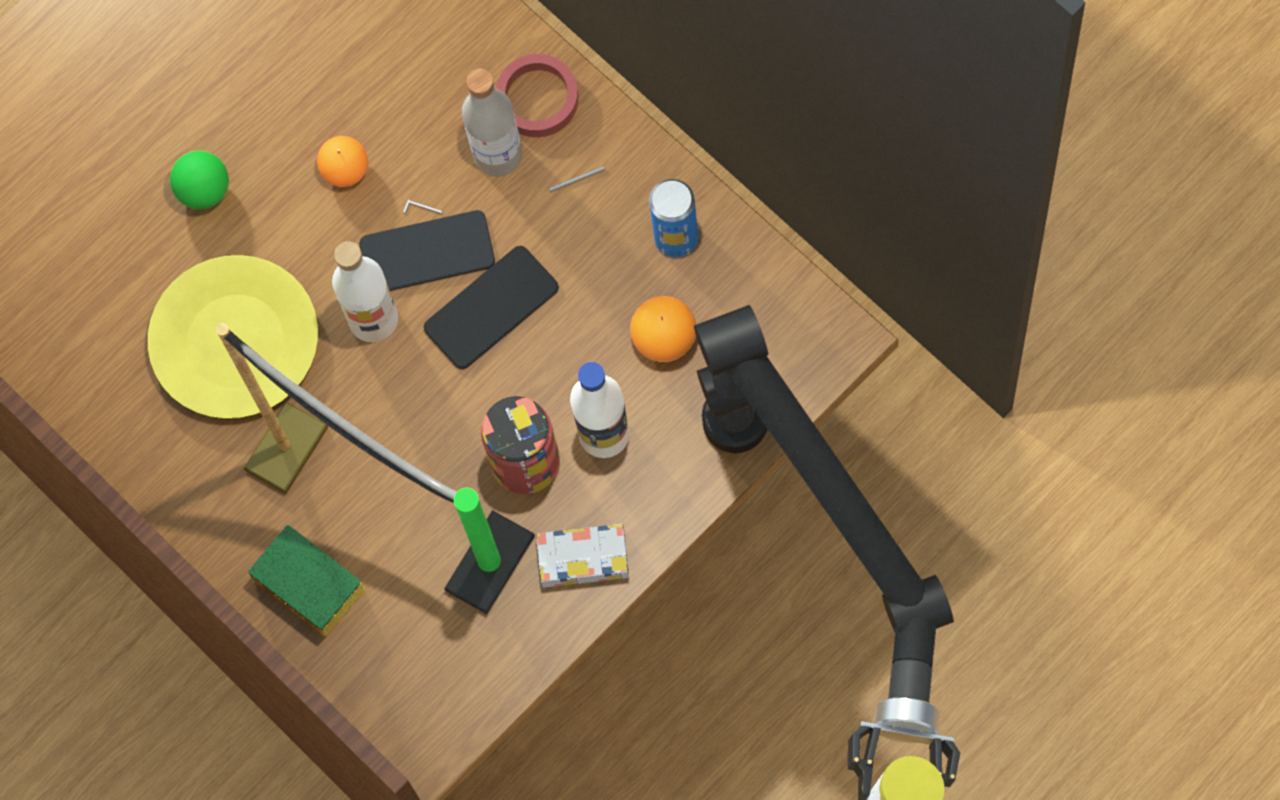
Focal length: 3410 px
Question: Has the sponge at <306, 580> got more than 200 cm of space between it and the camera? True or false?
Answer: true

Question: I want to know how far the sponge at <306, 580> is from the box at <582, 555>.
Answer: 32 cm

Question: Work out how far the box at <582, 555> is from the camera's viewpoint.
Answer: 395 cm

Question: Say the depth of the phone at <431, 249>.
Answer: 410 cm

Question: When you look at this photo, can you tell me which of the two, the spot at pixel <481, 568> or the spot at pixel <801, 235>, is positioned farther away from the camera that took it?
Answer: the spot at pixel <801, 235>

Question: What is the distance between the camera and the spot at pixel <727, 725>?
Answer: 479 cm

